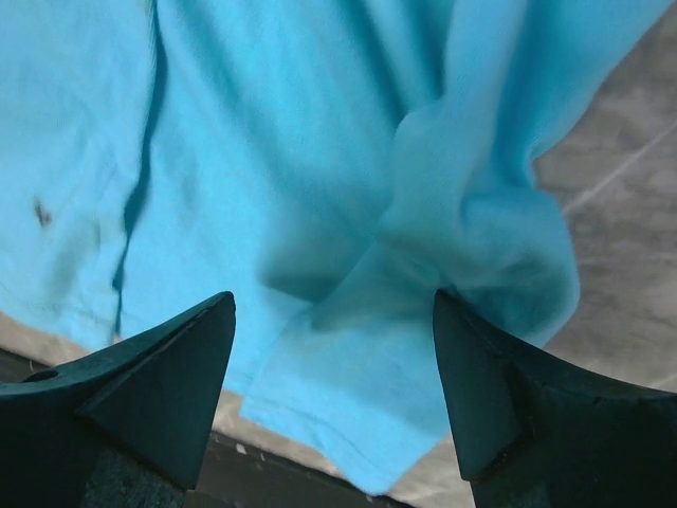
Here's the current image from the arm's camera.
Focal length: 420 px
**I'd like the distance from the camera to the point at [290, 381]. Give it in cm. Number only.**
19.1

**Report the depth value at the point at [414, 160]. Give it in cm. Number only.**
11.6

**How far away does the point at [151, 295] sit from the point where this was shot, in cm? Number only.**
19.0

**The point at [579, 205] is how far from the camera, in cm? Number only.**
12.2

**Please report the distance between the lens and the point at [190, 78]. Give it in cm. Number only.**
12.9

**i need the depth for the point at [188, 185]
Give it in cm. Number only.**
15.2

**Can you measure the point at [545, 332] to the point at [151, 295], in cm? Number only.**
16.4

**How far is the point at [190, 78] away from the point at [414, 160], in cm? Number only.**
7.5

